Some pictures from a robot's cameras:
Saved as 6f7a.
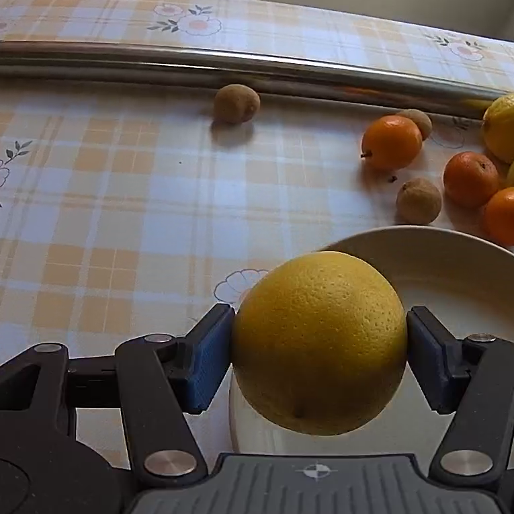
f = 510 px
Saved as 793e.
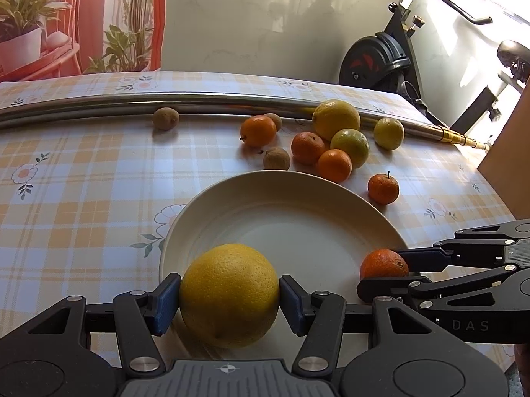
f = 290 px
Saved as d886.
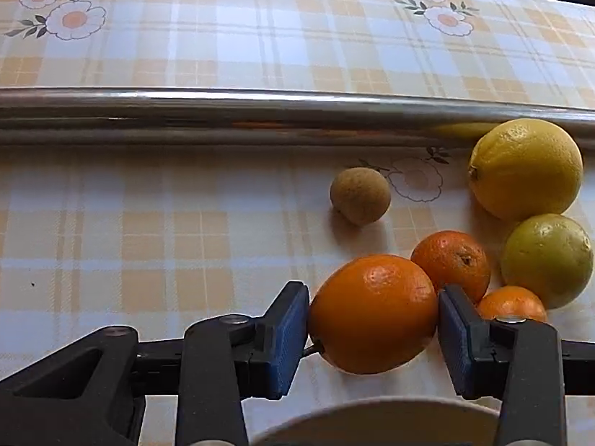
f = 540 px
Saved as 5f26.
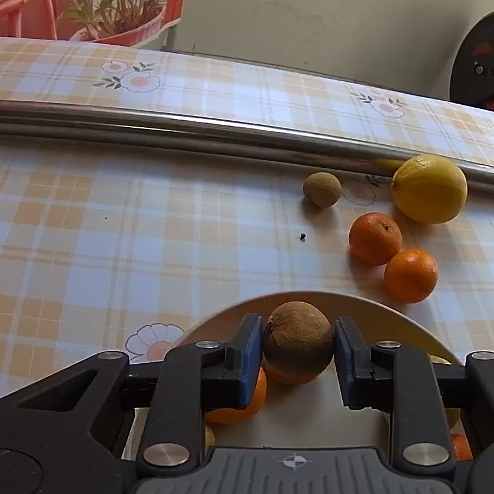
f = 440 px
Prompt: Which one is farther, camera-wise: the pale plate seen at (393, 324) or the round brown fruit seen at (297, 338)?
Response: pale plate

